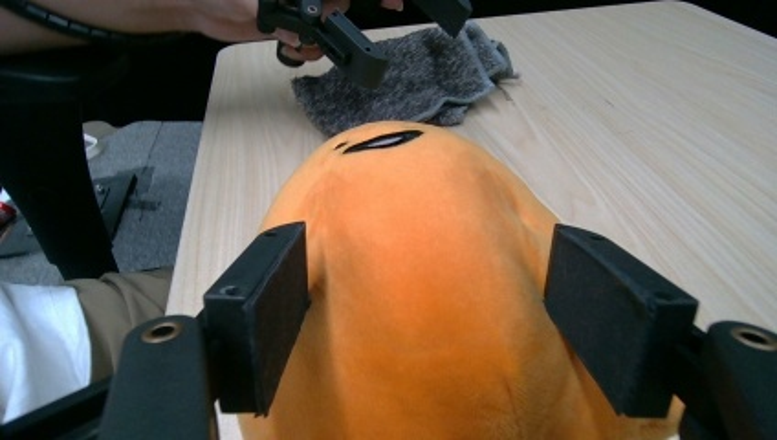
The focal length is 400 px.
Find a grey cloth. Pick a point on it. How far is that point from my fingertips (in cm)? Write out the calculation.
Where the fingertips would meet: pixel (419, 243), depth ≈ 11.2 cm
Grey cloth: pixel (446, 68), depth ≈ 33.3 cm
Forward = object depth − fingertip depth = 33.3 − 11.2 = 22.1 cm
Right of the fingertips ≈ 4.0 cm
Down from the fingertips ≈ -13.3 cm
Total distance = √(forward² + right² + down²) = √(22.1² + 4.0² + (-13.3)²) = 26.1 cm
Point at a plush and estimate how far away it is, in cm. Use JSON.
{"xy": [433, 358], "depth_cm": 8.2}
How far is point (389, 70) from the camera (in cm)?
32.2
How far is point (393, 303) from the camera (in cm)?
8.5
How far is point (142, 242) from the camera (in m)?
1.148
